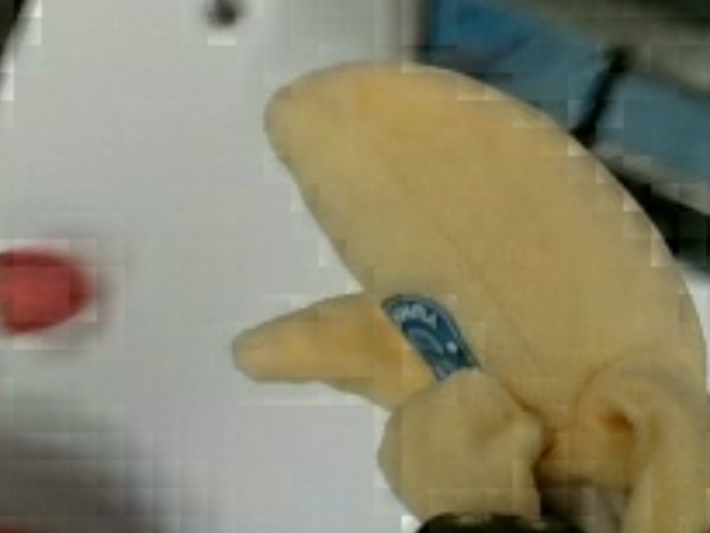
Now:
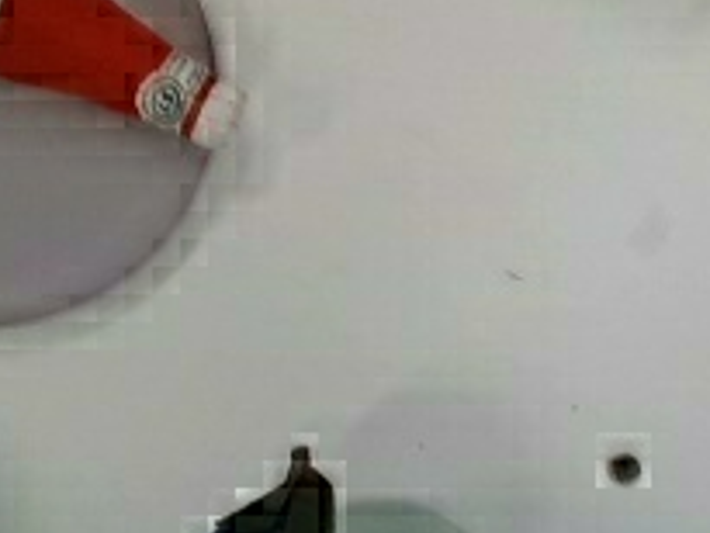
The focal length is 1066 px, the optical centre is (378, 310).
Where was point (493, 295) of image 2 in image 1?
out of view
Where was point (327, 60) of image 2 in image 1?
out of view
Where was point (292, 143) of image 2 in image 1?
out of view
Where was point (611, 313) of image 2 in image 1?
out of view
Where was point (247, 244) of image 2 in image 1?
out of view
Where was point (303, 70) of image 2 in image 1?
out of view
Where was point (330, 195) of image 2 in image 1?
out of view
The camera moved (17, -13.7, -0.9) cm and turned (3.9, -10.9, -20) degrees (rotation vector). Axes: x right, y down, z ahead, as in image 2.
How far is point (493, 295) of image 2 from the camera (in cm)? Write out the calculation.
In image 1: out of view, so can't triangulate
Depth ≈ 54.3 cm
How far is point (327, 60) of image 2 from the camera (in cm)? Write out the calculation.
In image 1: out of view, so can't triangulate
Depth ≈ 54.1 cm
